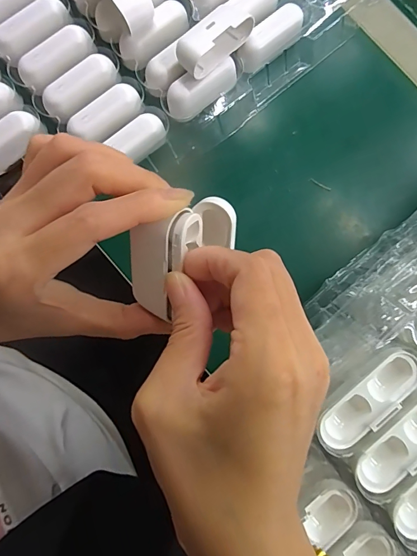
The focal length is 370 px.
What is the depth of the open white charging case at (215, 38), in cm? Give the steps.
Endpoints: (183, 68), (247, 12)
Actual span ≈ 6.4 cm
Span in the image = √((247 - 183)² + (68 - 12)²) = 85 px
Depth = focal length · actual span / span in the image = 370 · 6.4 / 85 = 27.9 cm
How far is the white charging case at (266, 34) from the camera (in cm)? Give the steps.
Endpoints: (240, 62), (303, 13)
Actual span ≈ 6.6 cm
Span in the image = √((303 - 240)² + (62 - 13)²) = 80 px
Depth = focal length · actual span / span in the image = 370 · 6.6 / 80 = 30.5 cm
